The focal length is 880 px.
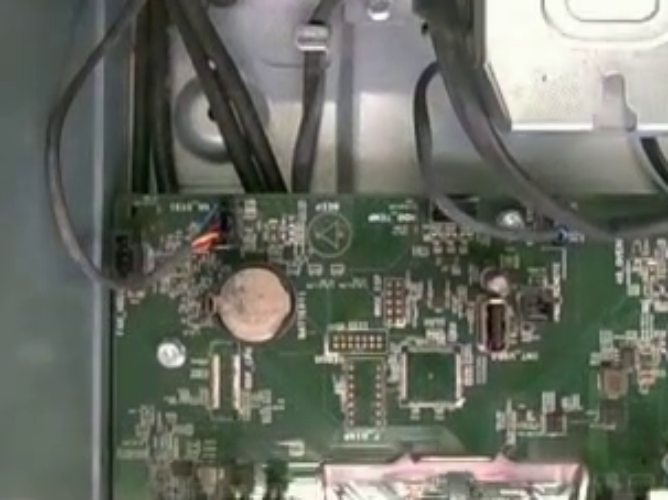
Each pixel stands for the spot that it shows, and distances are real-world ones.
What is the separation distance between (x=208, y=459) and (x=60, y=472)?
0.043 metres

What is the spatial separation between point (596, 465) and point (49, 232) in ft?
0.514

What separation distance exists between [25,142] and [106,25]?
5.8 cm

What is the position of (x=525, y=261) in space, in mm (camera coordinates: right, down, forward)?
(54, 3, 242)

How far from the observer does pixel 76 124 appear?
0.225 m

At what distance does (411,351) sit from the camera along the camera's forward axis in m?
0.244

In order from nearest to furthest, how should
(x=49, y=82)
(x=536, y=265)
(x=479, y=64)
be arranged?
(x=479, y=64), (x=49, y=82), (x=536, y=265)

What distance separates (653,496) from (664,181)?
87 mm

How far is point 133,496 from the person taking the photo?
24.9 centimetres

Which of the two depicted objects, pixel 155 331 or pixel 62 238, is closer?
pixel 62 238

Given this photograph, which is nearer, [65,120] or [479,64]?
[479,64]

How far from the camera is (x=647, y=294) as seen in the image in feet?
0.788

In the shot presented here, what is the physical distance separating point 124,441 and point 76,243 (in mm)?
67

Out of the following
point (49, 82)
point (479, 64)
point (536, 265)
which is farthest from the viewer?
point (536, 265)

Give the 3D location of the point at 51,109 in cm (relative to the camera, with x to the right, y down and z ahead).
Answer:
(-6.6, -3.3, 20.9)

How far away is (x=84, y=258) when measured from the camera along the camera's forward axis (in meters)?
0.214

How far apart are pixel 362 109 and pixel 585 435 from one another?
0.370ft

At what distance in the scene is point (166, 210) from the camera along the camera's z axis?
247 millimetres

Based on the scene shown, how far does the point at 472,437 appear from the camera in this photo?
0.801 feet

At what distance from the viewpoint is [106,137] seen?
244 mm

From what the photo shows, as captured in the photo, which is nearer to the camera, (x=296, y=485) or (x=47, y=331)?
(x=47, y=331)

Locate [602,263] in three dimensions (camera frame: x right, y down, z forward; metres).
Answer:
(0.075, 0.004, 0.241)

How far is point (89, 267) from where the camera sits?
8.50 inches
